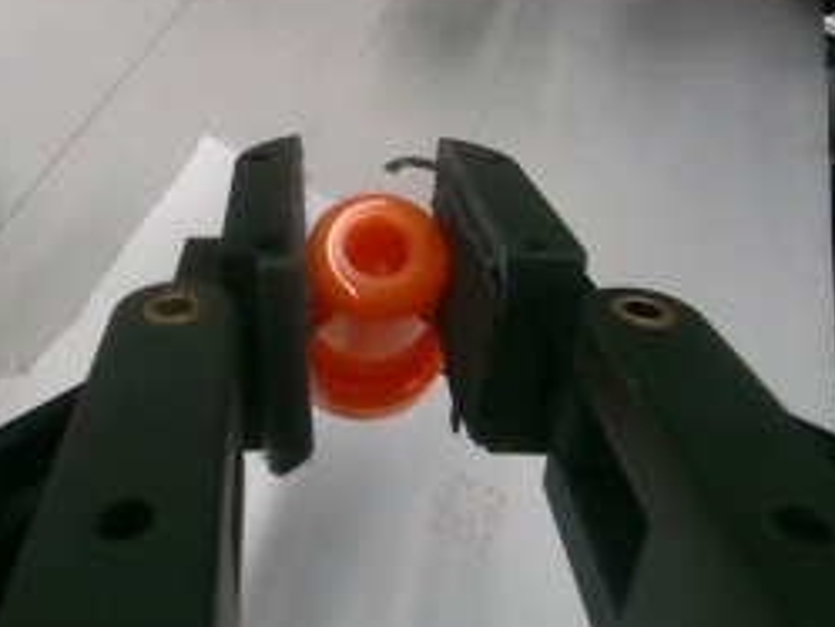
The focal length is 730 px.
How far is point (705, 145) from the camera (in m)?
0.22
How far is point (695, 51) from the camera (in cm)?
24.7
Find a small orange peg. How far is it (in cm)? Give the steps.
Location: (373, 239)
Edges: (378, 196), (378, 417)
Span in pixels = 417 − 196 = 221 px
Real span ≈ 3.1 cm
Distance from the camera = focal length × real span / span in pixels = 730 × 3.1 / 221 = 10.2 cm
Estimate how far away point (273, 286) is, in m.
0.08
